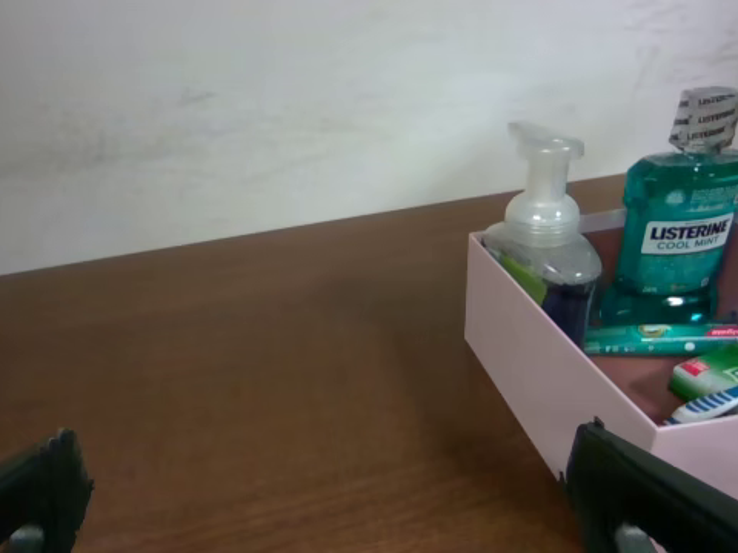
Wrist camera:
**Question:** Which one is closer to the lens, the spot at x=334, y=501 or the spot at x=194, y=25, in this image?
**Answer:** The spot at x=334, y=501.

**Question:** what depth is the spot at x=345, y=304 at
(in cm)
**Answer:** Roughly 46.1 centimetres.

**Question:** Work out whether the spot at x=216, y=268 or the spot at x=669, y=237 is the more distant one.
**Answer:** The spot at x=216, y=268.

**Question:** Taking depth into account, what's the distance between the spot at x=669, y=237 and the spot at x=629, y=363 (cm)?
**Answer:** Roughly 9.2 centimetres.

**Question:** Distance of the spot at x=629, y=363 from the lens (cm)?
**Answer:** Roughly 37.0 centimetres.

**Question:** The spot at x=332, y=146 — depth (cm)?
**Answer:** Roughly 59.1 centimetres.

